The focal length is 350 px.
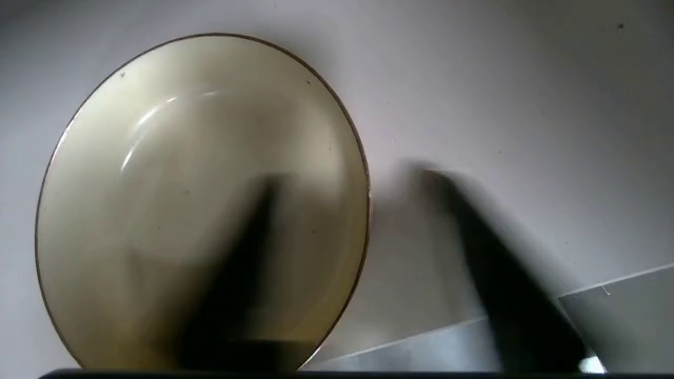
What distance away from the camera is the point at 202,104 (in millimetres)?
158

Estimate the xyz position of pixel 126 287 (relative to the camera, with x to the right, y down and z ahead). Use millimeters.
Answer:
(-90, 43, 149)

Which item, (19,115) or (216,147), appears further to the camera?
(19,115)

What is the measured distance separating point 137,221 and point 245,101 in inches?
2.90

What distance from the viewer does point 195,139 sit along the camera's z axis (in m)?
0.16

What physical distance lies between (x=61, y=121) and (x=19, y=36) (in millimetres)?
83

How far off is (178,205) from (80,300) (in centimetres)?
5.3

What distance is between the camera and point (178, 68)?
15.1cm

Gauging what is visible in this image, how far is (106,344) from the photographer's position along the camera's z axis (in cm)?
13.3

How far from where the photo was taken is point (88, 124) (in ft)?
0.50

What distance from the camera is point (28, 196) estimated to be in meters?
0.20

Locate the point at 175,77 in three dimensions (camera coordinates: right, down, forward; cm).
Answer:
(-7.1, -5.0, 15.4)

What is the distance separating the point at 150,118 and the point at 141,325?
0.301ft

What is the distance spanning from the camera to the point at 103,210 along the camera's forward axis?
0.15 metres

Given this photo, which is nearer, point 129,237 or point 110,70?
point 129,237

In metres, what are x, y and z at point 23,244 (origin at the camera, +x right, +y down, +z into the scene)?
(-0.173, 0.031, 0.192)

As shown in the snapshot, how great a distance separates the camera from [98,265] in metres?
0.15

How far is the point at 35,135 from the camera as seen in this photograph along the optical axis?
20.6cm

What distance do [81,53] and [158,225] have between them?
13.8 cm

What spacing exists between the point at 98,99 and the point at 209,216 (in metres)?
0.07

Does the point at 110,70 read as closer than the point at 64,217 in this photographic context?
No
